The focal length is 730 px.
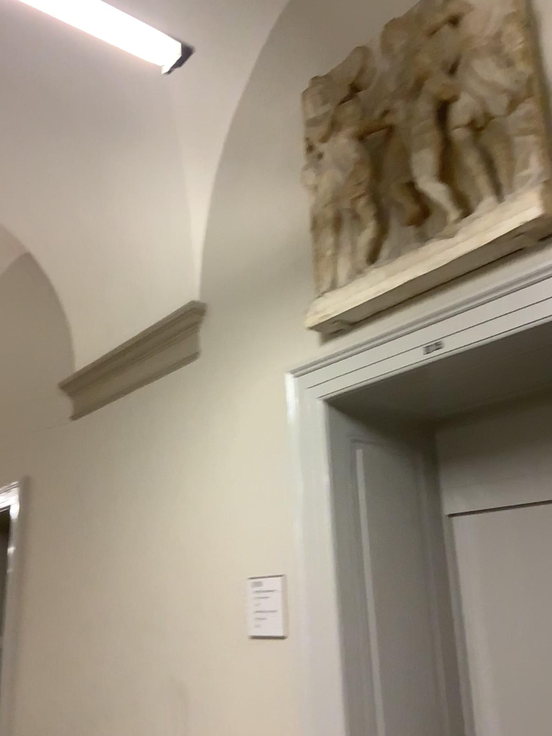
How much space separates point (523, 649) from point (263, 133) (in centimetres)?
237

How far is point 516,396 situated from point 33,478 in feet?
9.92

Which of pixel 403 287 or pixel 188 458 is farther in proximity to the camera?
pixel 188 458

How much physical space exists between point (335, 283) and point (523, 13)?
1.01 meters

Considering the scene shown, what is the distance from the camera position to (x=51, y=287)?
185 inches

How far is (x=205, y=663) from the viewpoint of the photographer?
2.96 m

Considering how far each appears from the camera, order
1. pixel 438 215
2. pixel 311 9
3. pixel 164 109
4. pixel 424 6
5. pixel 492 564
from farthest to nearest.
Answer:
pixel 164 109
pixel 311 9
pixel 492 564
pixel 424 6
pixel 438 215

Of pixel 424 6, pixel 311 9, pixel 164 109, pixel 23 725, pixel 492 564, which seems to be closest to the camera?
pixel 424 6

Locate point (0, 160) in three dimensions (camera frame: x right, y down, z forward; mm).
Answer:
(-1691, -1270, 4437)

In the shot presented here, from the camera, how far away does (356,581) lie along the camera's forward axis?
101 inches

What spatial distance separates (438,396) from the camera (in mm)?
2658

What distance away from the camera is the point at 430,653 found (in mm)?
2704

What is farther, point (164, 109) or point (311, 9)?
point (164, 109)

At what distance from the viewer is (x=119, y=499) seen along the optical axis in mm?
3805

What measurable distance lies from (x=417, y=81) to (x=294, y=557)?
1.70 meters

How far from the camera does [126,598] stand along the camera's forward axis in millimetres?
3577

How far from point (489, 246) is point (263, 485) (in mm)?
1289

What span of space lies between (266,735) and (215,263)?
2044 mm

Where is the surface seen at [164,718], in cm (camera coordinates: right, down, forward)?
(-48, 151, 313)

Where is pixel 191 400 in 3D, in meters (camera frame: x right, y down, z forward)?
(-0.40, 0.15, 3.42)

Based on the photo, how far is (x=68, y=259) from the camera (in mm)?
4497

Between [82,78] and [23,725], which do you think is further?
[23,725]

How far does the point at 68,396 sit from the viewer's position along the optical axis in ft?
14.5
